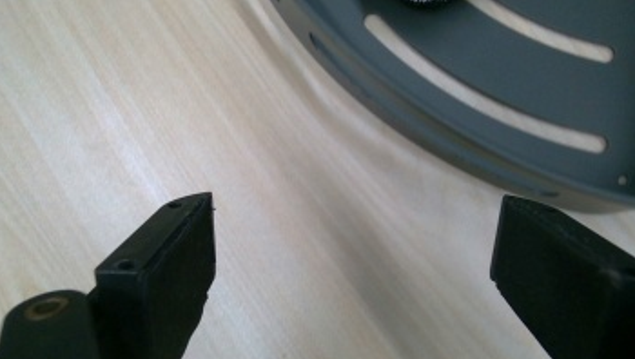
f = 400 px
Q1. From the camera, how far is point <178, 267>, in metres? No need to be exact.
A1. 0.08 metres

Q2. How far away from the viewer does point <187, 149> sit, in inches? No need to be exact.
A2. 7 inches

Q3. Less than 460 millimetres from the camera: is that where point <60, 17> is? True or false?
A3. true

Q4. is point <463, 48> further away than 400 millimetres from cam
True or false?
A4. false

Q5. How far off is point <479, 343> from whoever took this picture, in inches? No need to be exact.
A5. 7 inches

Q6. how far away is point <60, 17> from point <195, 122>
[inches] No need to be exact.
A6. 3 inches

